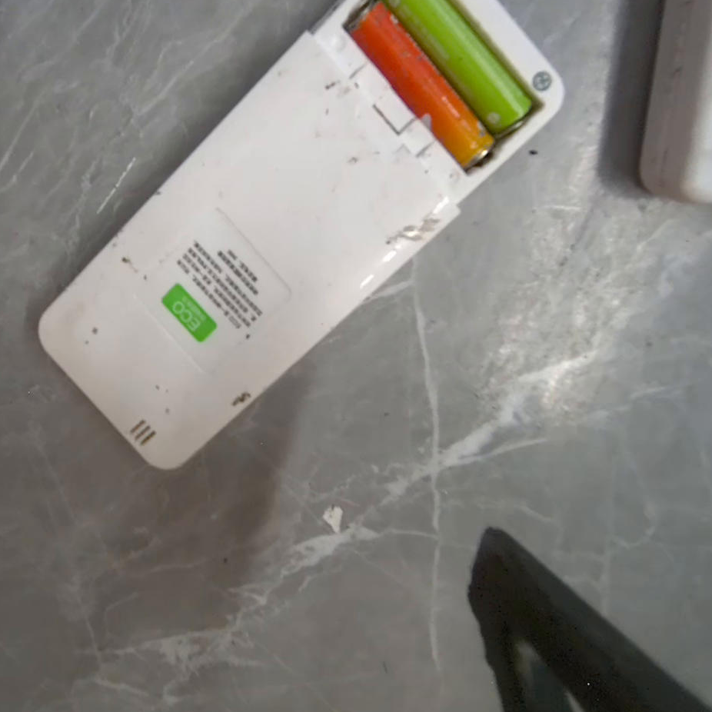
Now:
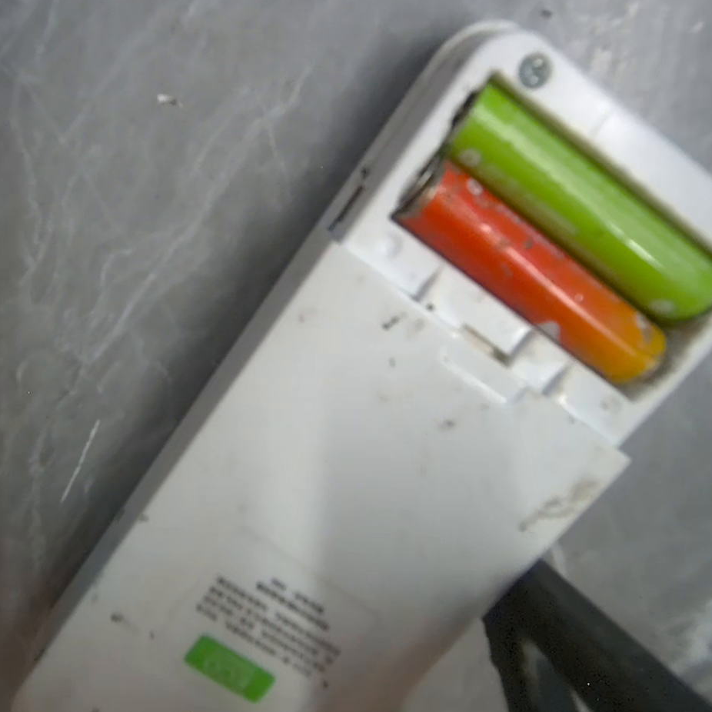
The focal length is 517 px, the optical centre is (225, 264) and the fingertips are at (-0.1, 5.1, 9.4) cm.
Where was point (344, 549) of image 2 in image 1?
[277, 237]
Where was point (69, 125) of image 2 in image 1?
out of view
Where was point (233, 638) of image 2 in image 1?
[195, 289]
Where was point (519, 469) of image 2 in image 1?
[391, 200]
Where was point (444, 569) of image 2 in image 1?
[336, 262]
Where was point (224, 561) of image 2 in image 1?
[201, 231]
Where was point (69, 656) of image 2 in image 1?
[88, 284]
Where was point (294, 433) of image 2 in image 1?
[261, 149]
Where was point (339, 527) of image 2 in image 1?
[276, 221]
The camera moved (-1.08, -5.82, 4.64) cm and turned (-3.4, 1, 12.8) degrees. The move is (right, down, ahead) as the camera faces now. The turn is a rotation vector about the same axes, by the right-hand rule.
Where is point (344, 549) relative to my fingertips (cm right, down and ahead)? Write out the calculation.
In image 1: (277, 237)
Lens distortion: small
With the camera's turn undone = (277, 237) rotated by (3.4, -1, -12.8) degrees = (258, 197)
Disparity in y = 197 - 549 = -352 px
Pixels from centre = 197 - 264 = -67 px
Depth = (focal length * move down - pixels from centre * move ahead) / disparity = (517 * (-5.82) - (-67) * 4.64) / (-352) = (-3008.94 - (-310.88)) / (-352) = -2698.06 / (-352) = 7.7 cm
Right of the camera ≈ 1.8 cm
Down from the camera ≈ 3.9 cm
From the fingertips = (right, down, depth) - fingertips = (1.8, 3.9, 7.7) - (-0.1, 5.1, 9.4) = (1.9, -1.2, -1.7) cm
Would the fingertips close on that exact spot? no
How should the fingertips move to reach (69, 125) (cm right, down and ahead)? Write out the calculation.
In image 1: out of view, so can't triangulate
Depth ≈ 8.5 cm
Right of the camera ≈ -2.6 cm
Down from the camera ≈ -2.1 cm
From the fingertips = (right, down, depth) - fingertips = (-2.6, -2.1, 8.5) - (-0.1, 5.1, 9.4) = (-2.5, -7.2, -0.9) cm
Would the fingertips close on that exact spot? no
